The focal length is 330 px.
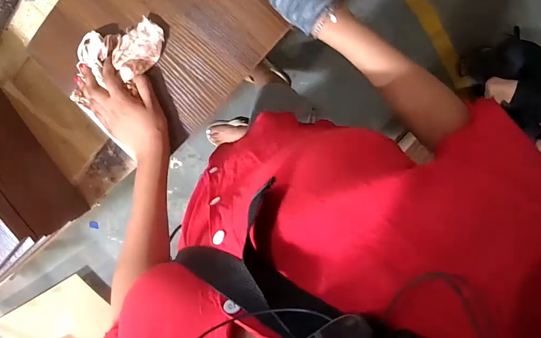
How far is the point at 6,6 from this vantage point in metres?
0.408

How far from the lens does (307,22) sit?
1.171 feet

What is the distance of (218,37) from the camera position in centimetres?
45.5

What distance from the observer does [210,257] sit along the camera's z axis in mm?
257

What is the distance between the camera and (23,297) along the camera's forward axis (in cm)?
168.3

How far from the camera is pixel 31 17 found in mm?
421

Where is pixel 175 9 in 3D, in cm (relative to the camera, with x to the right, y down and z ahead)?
(-13.4, -23.7, 43.5)

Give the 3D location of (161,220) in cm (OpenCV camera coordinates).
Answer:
(-14.6, 7.4, 43.5)

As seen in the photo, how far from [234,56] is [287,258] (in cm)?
34.5

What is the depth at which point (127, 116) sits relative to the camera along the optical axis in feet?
1.424

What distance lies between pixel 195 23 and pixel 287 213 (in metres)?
0.351

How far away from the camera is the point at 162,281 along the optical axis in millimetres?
260

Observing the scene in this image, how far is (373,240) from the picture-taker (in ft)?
0.614

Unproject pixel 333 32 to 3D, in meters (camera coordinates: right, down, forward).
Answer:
(0.082, -0.156, 0.366)
